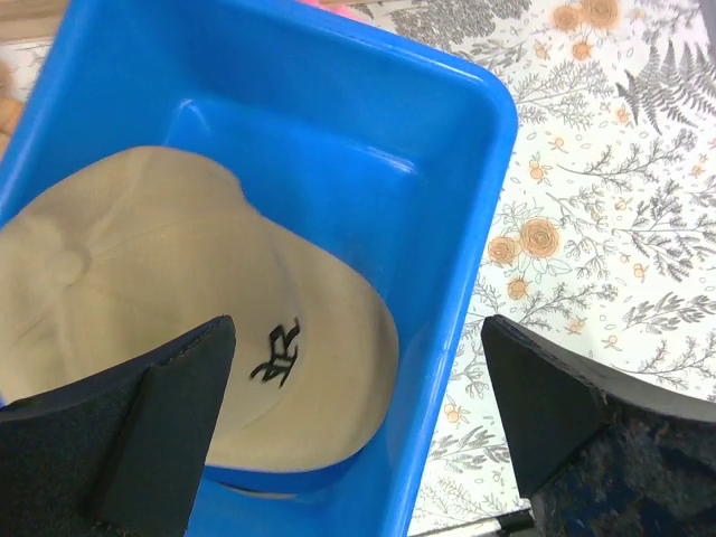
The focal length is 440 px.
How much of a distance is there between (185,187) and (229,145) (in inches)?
7.58

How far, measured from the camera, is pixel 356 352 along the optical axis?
0.316 m

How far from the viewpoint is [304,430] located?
30.3cm

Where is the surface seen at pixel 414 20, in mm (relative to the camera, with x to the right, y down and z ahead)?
(54, -258, 444)

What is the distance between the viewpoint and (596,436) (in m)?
0.079

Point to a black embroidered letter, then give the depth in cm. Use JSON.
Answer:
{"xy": [274, 352], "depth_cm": 24.9}

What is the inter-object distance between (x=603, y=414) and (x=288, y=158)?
0.375m

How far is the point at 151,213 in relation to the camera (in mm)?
211

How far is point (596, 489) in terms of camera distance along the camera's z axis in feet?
0.261

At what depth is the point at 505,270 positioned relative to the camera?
0.417 m

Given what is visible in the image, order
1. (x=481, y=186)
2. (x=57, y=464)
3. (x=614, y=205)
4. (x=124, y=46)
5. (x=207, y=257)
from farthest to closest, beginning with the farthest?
(x=614, y=205), (x=124, y=46), (x=481, y=186), (x=207, y=257), (x=57, y=464)

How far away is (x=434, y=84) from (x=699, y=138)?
334mm

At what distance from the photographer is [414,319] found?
0.325m

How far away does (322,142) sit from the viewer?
16.29 inches

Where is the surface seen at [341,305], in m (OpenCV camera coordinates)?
(-0.015, 0.024, 0.323)

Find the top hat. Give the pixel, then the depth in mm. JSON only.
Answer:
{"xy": [168, 257], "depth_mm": 204}

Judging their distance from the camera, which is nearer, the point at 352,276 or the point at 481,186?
the point at 481,186

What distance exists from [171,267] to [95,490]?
0.470ft

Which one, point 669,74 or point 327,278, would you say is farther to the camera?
point 669,74
